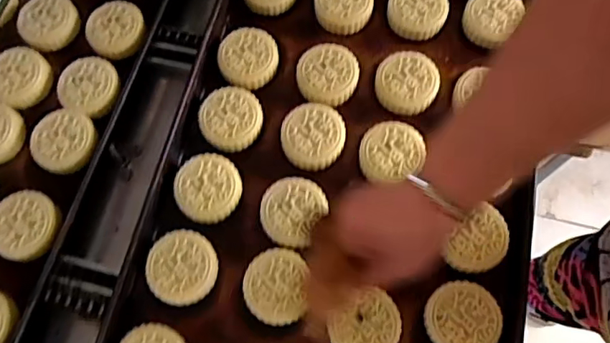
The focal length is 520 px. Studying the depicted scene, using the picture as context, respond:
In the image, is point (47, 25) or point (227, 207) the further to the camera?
point (47, 25)

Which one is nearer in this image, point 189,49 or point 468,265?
point 468,265

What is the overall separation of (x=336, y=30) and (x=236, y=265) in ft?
1.032

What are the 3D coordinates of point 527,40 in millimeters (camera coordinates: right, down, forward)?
(148, -87, 345)

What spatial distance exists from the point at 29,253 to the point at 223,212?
0.207 m

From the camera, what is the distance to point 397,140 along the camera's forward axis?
56.7cm

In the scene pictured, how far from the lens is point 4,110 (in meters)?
0.606

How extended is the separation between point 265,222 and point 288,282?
0.230ft

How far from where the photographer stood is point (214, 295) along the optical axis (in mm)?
542

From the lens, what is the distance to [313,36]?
660 millimetres

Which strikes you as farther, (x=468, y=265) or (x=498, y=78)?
(x=468, y=265)

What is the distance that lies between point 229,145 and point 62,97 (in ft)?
0.680

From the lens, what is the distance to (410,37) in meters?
0.637

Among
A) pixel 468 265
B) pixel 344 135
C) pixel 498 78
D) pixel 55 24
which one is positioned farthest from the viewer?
pixel 55 24

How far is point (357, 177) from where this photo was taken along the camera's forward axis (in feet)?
1.939

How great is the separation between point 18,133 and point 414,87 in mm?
464

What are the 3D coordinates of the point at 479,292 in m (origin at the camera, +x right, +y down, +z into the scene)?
(0.171, 0.119, 0.507)

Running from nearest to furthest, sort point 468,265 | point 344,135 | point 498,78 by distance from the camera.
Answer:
point 498,78 → point 468,265 → point 344,135

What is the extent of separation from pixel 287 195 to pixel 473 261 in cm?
20.2

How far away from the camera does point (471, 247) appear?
0.524m

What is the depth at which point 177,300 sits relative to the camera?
52.4cm

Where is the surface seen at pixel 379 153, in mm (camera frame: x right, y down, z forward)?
(81, -19, 563)

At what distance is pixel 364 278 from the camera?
1.362 ft
